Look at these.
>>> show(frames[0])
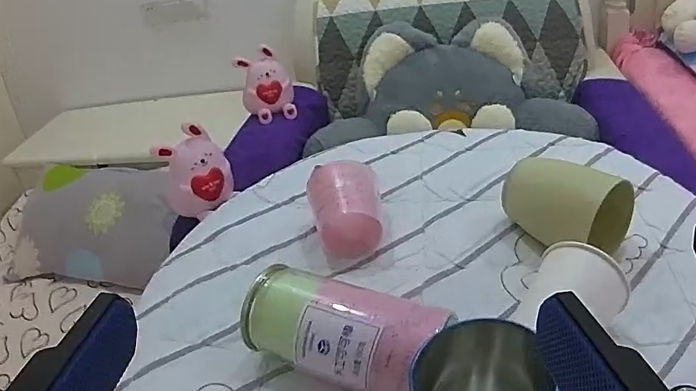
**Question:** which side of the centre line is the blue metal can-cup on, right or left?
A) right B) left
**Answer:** A) right

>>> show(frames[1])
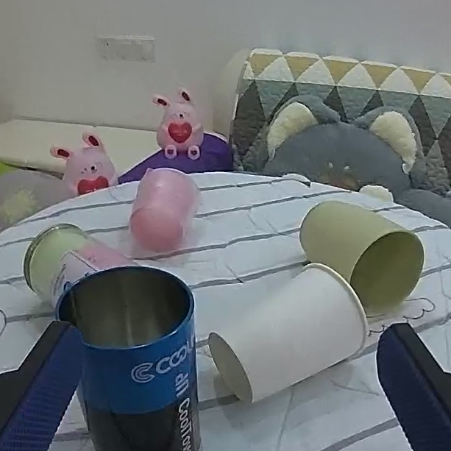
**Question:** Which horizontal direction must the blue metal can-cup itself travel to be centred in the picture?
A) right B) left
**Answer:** A) right

